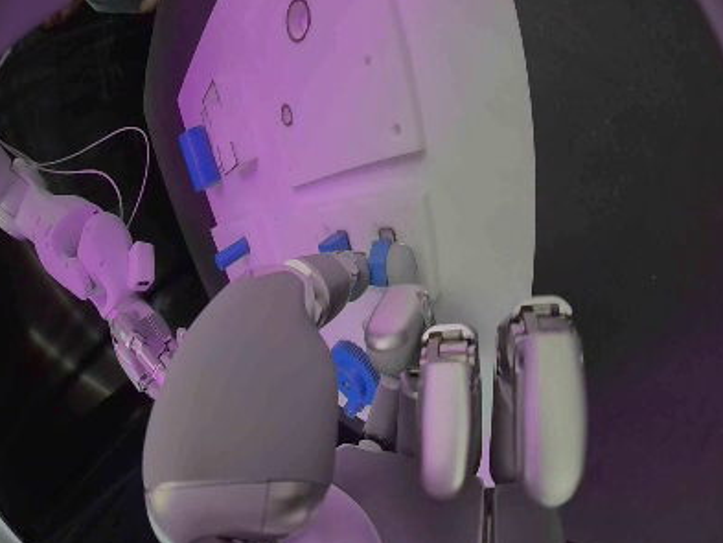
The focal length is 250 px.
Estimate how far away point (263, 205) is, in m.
0.221
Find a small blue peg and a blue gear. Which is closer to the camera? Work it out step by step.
Small blue peg: pixel (381, 256), depth ~ 12.9 cm
Blue gear: pixel (348, 376), depth ~ 23.0 cm
Compare the depths: 12.9 < 23.0
Closer to the camera: small blue peg
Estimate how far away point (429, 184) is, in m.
0.118
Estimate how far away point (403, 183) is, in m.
0.127
